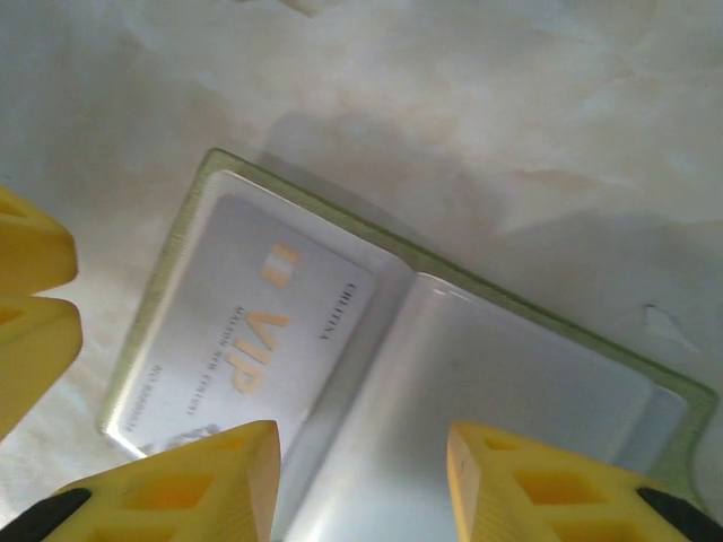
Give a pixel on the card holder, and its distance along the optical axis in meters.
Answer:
(667, 421), 0.113 meters

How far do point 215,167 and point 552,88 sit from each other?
10.6 centimetres

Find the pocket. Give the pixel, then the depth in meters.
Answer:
(508, 395), 0.115 meters

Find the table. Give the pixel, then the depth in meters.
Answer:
[475,92], 0.127 meters

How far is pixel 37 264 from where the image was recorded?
0.340ft

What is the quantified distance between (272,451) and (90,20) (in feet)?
0.549

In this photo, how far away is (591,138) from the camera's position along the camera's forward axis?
4.71 inches

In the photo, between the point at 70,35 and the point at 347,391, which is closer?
the point at 347,391

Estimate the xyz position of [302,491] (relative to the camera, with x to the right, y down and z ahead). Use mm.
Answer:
(-17, 62, 127)

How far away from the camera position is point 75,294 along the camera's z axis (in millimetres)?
163

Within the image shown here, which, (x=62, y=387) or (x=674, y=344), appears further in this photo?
(x=62, y=387)

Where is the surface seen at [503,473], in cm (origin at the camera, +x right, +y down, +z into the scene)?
(2.2, 3.1, 6.8)

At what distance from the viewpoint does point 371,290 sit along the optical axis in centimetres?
12.4

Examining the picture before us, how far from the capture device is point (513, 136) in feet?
0.409

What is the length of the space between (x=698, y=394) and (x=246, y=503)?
11.4 centimetres

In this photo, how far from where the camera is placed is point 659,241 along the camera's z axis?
116 millimetres

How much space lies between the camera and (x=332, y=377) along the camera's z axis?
12.6cm

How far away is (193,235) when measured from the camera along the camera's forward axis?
0.139 meters

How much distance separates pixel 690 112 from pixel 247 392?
5.63 inches

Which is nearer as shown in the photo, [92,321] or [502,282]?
[502,282]
